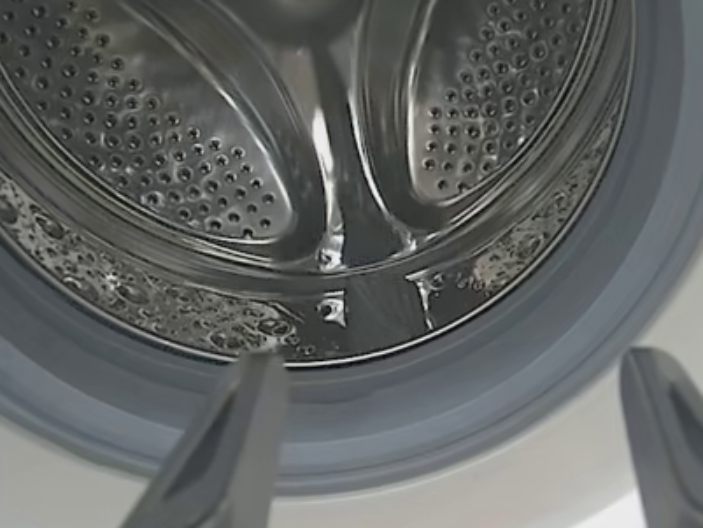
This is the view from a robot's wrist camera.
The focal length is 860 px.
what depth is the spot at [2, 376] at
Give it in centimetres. 32.3 centimetres.
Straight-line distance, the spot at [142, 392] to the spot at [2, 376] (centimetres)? 5.0 centimetres.
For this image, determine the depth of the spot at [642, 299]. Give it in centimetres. 28.5 centimetres.
